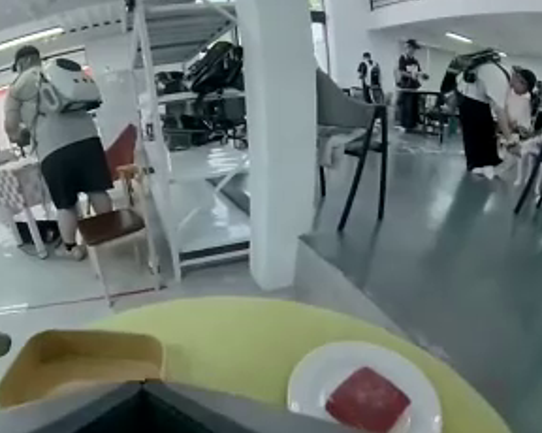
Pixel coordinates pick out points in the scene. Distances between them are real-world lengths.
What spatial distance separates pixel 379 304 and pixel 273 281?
0.60 meters

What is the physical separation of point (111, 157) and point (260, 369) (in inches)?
101.26

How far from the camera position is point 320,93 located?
130.5 cm

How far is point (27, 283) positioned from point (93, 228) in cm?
76.3

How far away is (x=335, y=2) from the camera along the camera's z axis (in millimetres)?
5572

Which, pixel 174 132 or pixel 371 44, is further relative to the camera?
pixel 371 44

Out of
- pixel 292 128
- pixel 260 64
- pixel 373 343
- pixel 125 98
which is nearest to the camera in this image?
pixel 373 343

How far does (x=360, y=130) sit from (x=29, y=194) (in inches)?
82.37

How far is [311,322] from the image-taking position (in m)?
0.36

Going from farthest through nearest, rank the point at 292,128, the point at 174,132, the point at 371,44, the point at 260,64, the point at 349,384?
the point at 371,44 > the point at 174,132 > the point at 292,128 > the point at 260,64 > the point at 349,384

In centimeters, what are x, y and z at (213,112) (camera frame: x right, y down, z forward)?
(-64.6, -131.1, 346.0)

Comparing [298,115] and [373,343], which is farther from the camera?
[298,115]

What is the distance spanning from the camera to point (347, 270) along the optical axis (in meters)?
1.22

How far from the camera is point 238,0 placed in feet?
3.64

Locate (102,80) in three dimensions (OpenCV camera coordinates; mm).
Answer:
(-2609, -2411, 3970)

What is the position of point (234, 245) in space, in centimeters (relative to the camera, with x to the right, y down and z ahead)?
(-20.4, 16.7, 165.3)

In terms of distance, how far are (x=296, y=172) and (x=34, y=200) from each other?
1747mm

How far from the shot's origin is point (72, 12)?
2836 millimetres

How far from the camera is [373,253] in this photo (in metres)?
1.36

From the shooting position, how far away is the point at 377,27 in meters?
5.90

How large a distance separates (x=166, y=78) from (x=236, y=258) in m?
1.54

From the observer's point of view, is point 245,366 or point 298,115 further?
point 298,115

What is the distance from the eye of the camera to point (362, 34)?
234.80 inches
